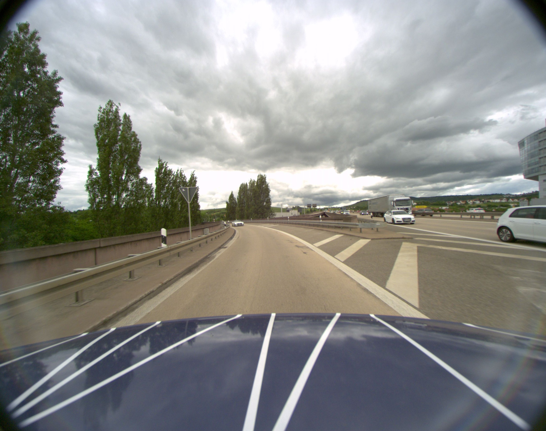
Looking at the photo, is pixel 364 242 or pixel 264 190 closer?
pixel 364 242

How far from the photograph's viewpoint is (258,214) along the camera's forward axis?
6682 centimetres

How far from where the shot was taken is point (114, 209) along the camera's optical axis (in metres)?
20.6

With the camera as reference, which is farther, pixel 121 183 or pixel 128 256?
pixel 121 183

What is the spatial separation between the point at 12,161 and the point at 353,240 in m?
20.5

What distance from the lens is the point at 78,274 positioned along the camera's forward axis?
449cm

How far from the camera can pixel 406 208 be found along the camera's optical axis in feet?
100

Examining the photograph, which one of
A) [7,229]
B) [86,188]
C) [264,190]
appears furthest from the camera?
[264,190]

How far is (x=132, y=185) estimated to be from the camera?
21.7 meters

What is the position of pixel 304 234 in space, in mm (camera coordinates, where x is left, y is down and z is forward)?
(-2629, 1499, 16628)

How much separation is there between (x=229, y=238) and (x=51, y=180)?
11361 mm

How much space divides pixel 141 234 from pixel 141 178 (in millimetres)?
6834

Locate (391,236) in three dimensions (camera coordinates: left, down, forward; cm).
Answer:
(-742, 117, 1209)

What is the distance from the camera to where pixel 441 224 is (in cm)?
1961

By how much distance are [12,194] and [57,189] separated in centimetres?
181

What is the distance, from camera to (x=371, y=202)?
4314 cm

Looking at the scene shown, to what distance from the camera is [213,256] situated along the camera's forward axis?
8.69 meters

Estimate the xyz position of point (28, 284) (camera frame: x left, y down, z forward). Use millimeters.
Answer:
(4556, 1236, 3560)

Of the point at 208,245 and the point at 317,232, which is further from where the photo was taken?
the point at 317,232

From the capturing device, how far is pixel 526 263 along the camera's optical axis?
18.2 ft

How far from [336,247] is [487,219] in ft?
21.9

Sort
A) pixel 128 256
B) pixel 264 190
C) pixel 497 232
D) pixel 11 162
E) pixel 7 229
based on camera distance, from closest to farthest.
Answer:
1. pixel 128 256
2. pixel 497 232
3. pixel 7 229
4. pixel 11 162
5. pixel 264 190

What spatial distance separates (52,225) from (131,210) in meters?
8.29
